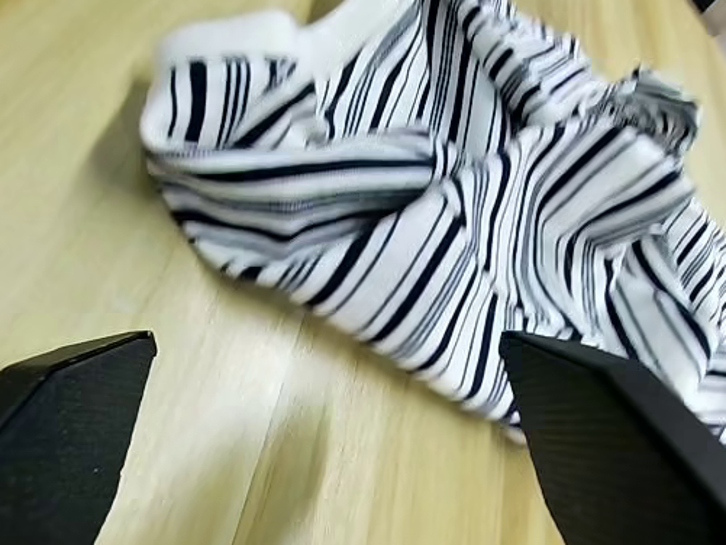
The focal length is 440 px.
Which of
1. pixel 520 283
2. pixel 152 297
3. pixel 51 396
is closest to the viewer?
pixel 51 396

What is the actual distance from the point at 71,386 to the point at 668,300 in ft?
0.781

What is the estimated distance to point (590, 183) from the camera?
0.661 ft

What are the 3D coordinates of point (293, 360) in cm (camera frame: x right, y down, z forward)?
(-2.1, 2.7, 13.1)

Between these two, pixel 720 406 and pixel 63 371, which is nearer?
pixel 63 371

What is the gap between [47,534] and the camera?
0.192 feet

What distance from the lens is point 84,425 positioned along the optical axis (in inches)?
2.72

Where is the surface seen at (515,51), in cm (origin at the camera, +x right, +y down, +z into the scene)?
(6.9, -10.0, 21.8)

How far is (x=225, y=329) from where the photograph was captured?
12.3cm

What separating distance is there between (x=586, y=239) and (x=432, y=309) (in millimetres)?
105

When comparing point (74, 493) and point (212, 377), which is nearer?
point (74, 493)

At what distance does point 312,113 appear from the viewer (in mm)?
146

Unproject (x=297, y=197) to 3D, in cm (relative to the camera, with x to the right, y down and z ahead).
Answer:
(-1.8, -2.1, 12.4)

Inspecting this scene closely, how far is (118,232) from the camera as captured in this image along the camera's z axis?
118mm

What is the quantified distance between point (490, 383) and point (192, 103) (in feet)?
0.430

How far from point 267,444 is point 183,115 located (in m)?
0.095

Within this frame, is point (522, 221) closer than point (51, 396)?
No

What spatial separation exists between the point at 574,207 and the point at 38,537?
211mm

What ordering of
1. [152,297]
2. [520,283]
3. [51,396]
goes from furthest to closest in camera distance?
[520,283], [152,297], [51,396]

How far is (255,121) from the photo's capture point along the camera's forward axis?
0.134 metres

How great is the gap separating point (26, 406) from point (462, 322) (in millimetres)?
125

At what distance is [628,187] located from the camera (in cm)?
19.9

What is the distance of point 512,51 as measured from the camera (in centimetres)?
21.7
